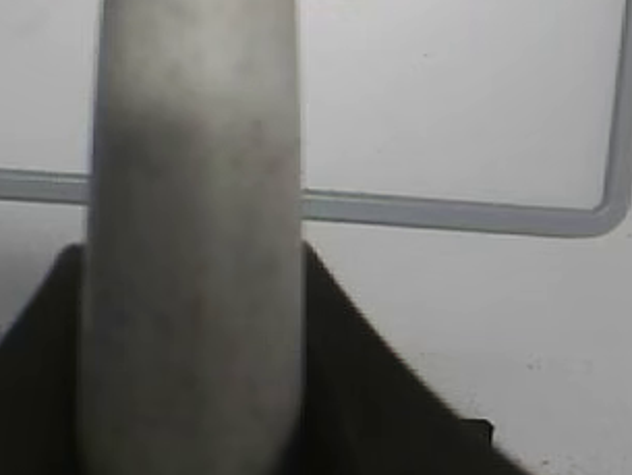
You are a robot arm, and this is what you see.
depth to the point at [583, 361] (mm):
304
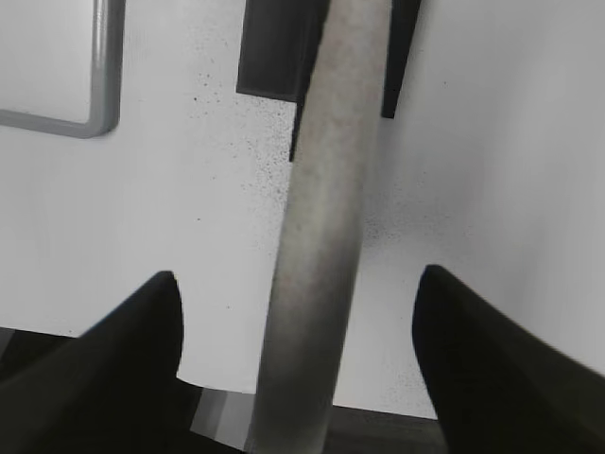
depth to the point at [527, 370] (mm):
75
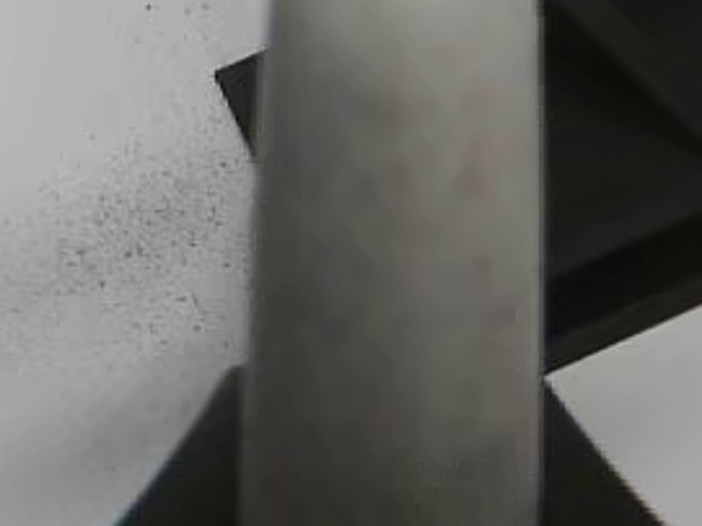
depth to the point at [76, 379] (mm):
324
